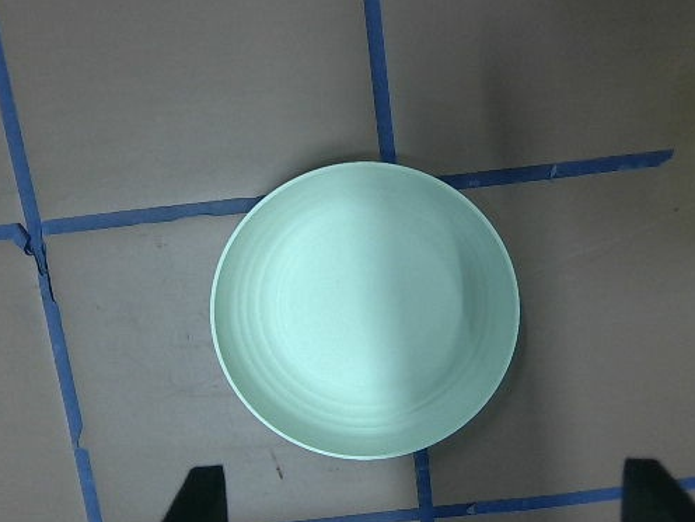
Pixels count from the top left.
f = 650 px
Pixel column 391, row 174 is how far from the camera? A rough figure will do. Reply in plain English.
It's about 16 inches away.
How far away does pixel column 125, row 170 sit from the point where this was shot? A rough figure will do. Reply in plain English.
Roughly 17 inches.
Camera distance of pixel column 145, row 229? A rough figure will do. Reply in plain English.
Somewhere near 17 inches.
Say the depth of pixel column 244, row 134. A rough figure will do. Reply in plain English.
I'd say 17 inches.
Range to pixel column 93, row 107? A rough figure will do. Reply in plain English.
Around 17 inches.
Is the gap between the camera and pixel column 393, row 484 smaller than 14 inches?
No
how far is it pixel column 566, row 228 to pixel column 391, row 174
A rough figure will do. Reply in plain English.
Roughly 5 inches.
